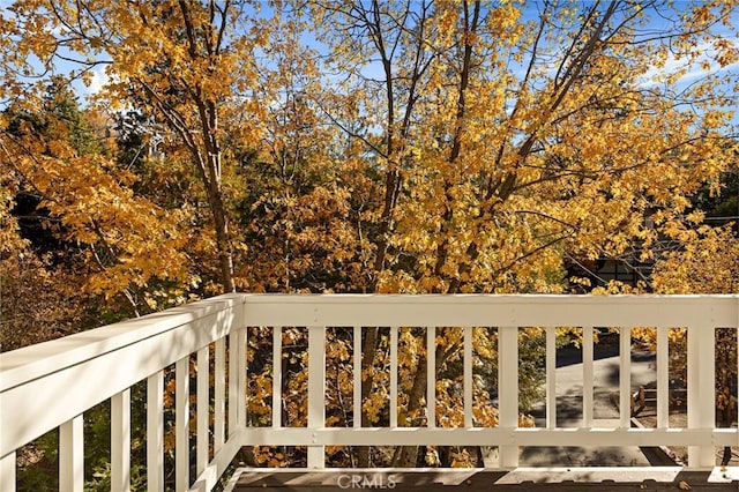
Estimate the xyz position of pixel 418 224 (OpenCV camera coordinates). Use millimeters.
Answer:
(415, -181, 4625)

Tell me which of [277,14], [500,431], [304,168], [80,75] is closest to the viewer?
[500,431]

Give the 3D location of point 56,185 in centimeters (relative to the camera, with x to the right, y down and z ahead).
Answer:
(-245, -47, 428)

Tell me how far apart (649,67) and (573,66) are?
0.75 metres

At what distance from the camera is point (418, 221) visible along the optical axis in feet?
15.2

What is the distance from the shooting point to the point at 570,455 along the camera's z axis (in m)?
9.02

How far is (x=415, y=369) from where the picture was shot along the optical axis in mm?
5570

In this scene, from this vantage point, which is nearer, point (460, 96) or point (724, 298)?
point (724, 298)

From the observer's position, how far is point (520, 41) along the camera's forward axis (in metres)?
4.70

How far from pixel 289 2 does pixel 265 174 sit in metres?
1.90

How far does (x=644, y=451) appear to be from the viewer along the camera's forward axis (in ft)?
26.8

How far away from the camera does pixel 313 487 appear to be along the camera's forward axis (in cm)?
217

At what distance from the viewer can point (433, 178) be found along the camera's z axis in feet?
15.8

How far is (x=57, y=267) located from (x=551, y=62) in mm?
6787

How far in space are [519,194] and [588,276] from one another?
1.75 meters

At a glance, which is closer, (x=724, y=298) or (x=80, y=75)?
(x=724, y=298)

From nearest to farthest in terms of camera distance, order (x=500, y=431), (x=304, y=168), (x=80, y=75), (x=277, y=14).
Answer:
(x=500, y=431) → (x=80, y=75) → (x=277, y=14) → (x=304, y=168)

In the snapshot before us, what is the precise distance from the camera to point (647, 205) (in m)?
4.81

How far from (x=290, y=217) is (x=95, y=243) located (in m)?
1.89

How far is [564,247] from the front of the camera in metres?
5.30

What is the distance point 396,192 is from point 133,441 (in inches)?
157

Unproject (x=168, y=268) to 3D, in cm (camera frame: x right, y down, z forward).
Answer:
(-168, 19, 456)

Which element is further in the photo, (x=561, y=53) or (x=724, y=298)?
(x=561, y=53)
